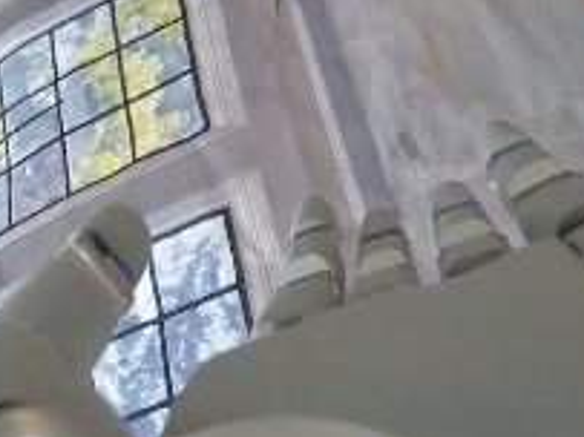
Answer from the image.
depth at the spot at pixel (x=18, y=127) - 59 centimetres
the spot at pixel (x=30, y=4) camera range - 62 centimetres
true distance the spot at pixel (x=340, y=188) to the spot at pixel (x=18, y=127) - 32 centimetres
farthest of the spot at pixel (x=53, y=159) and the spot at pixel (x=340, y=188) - the spot at pixel (x=53, y=159)
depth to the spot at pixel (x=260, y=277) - 47 centimetres
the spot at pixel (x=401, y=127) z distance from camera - 47 centimetres
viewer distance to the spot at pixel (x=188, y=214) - 50 centimetres
